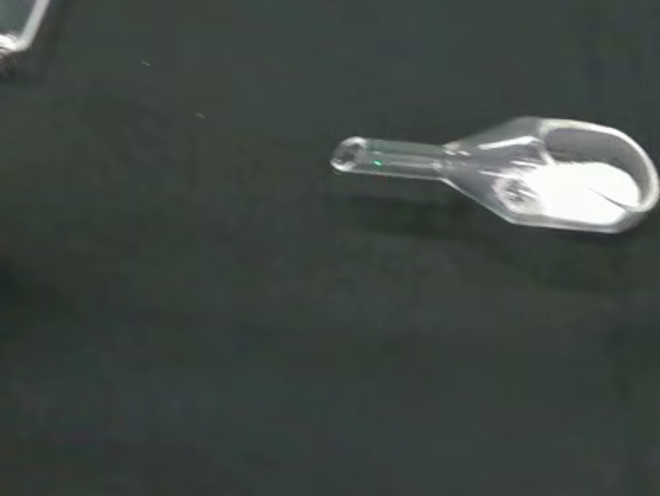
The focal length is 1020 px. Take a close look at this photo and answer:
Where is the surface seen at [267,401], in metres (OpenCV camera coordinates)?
(-0.019, 0.046, 0.306)

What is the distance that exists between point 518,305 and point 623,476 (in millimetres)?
63

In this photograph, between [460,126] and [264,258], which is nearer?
[264,258]

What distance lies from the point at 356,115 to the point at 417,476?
0.445 ft

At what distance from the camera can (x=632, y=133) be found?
0.375 meters

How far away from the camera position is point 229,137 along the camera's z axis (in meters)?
0.358

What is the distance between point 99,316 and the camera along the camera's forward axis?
0.316 meters

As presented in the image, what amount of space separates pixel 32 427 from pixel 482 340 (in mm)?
138

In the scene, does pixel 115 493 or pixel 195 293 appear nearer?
pixel 115 493

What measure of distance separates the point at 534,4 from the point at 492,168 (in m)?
0.099

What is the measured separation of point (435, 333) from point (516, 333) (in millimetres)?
26

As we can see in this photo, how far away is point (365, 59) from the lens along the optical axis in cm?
38.3

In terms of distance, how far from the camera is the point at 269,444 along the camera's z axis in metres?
0.298

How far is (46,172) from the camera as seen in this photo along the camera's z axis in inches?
13.53

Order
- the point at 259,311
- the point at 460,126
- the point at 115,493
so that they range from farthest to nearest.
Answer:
the point at 460,126
the point at 259,311
the point at 115,493

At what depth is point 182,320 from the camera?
318mm

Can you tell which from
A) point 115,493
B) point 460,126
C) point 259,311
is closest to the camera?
point 115,493

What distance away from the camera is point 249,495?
0.950 ft

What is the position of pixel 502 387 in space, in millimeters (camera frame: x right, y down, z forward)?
(53, 43, 315)

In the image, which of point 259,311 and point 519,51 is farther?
point 519,51

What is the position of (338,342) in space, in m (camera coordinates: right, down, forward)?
(0.003, 0.029, 0.318)

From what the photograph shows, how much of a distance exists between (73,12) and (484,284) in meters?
0.182

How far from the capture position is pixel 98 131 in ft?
1.163
